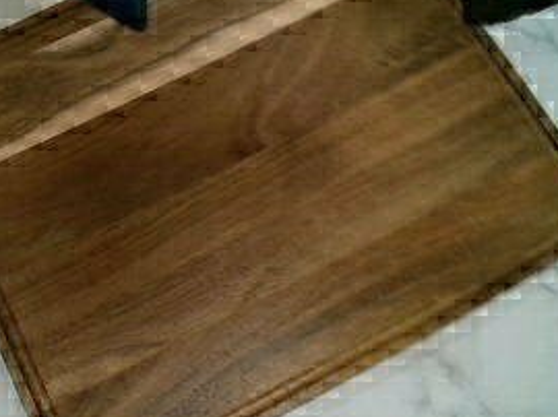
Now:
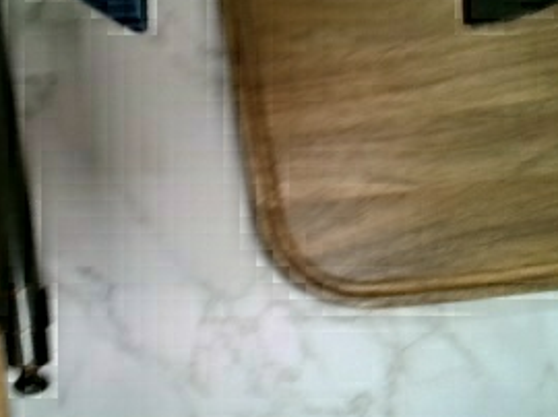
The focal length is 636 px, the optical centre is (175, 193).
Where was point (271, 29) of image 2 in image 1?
[2, 245]
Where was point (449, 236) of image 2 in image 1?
[206, 380]
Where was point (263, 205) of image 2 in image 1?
[36, 412]
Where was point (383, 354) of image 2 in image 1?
out of view
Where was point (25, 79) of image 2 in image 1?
out of view
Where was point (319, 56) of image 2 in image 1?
[49, 256]
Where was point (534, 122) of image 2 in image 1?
[244, 257]
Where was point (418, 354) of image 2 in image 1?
out of view
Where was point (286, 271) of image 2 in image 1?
out of view
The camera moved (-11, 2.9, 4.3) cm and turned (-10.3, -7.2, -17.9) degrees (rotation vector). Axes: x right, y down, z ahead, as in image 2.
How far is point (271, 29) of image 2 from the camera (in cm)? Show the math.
In image 1: (2, 245)
Lens distortion: small
Corrected for the turn = (2, 245) rotated by (10.3, 7.2, 17.9) degrees = (94, 90)
Shift in x = 94 − 271 = -177 px
Pixels from centre = 94 − 175 = -81 px
Depth = (focal length × move right − pixels from centre × move ahead) / shift = (636 × (-11) − (-81) × 4.3) / (-177) = (-6996 − (-348.3)) / (-177) = -6647.7 / (-177) = 37.6 cm
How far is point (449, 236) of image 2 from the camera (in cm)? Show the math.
In image 1: (206, 380)
Lens distortion: small
Corrected for the turn = (206, 380) rotated by (10.3, 7.2, 17.9) degrees = (243, 276)
Shift in x = 243 − 449 = -206 px
Pixels from centre = 243 − 175 = 68 px
Depth = (focal length × move right − pixels from centre × move ahead) / shift = (636 × (-11) − 68 × 4.3) / (-206) = (-6996 − 292.4) / (-206) = -7288.4 / (-206) = 35.4 cm
